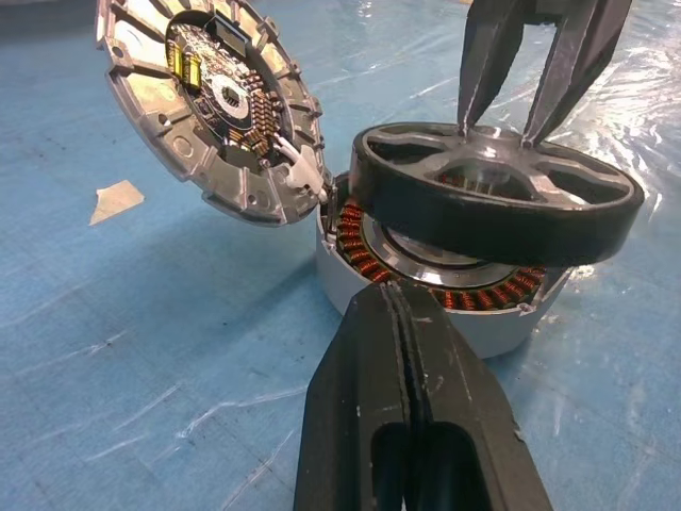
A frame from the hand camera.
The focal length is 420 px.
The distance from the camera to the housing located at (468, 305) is 13.2 cm.
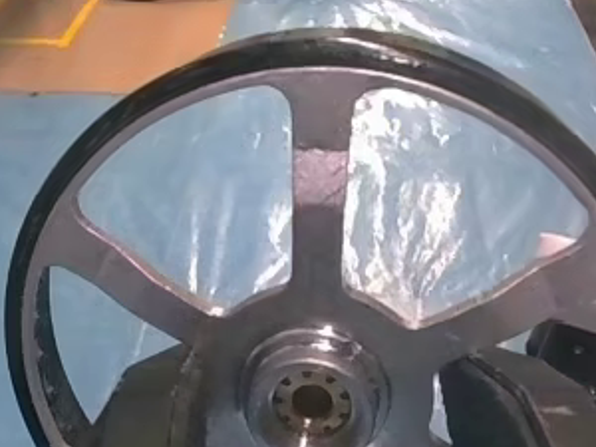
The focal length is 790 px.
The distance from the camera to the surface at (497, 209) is 50.3 cm.
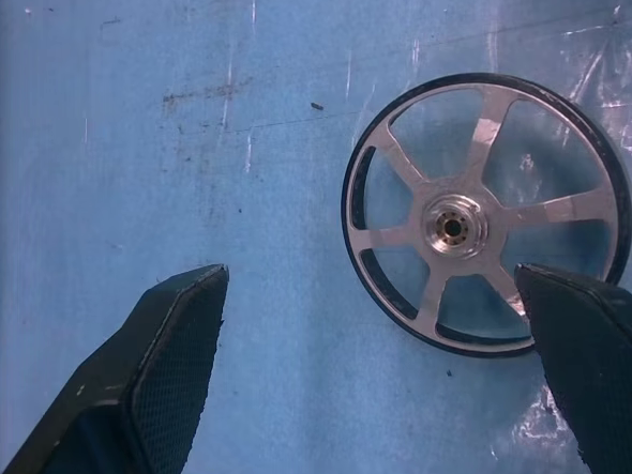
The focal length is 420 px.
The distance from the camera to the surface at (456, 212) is 12.2 cm.
